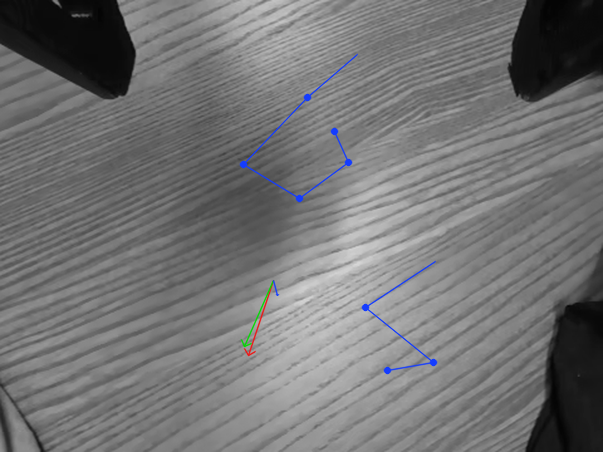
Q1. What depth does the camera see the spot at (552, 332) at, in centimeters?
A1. 25.0

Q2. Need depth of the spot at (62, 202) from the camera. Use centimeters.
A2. 24.7

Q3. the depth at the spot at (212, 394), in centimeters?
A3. 23.5

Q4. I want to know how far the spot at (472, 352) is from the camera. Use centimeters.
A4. 24.6

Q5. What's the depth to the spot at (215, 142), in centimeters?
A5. 25.6

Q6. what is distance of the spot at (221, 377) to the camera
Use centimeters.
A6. 23.7

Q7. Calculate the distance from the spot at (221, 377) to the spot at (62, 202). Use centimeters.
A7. 13.9

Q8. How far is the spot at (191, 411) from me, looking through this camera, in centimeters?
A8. 23.4

